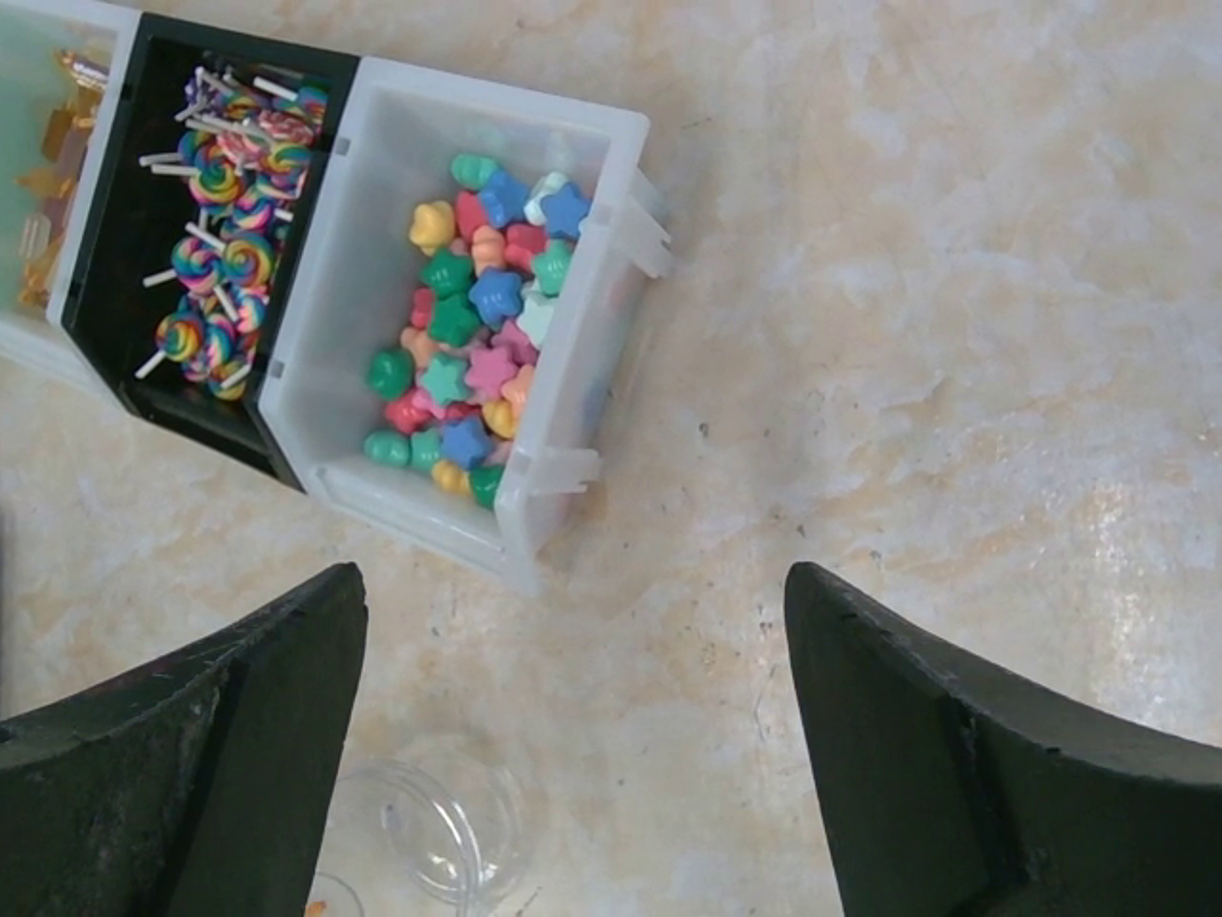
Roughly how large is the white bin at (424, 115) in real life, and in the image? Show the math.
Actual size ≈ 18.0 cm
Opposite edges: (404, 533), (536, 91)
Apparent size = √((536 − 404)² + (533 − 91)²) = 461 px
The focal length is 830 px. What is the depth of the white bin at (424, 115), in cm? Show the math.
Distance = focal length × actual size / apparent size = 830 × 18.0 / 461 = 32.4 cm
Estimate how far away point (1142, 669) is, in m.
0.287
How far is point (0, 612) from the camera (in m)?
0.492
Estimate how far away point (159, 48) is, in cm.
35.1
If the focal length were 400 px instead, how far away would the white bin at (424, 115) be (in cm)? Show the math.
Distance = focal length × actual size / apparent size = 400 × 18.0 / 461 = 15.6 cm
